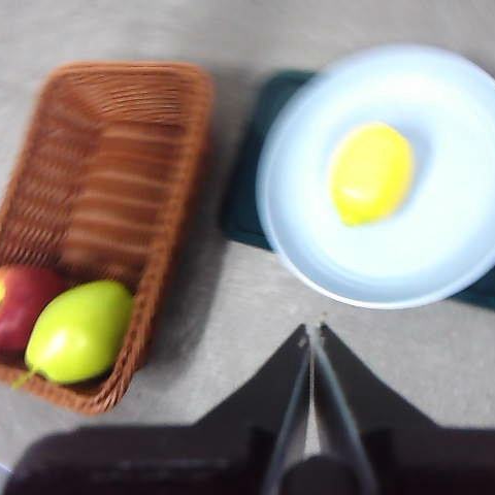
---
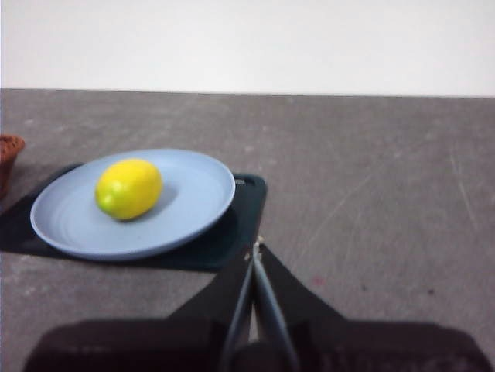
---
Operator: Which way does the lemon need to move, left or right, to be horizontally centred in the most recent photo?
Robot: right
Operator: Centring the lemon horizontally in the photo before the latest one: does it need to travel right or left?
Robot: left
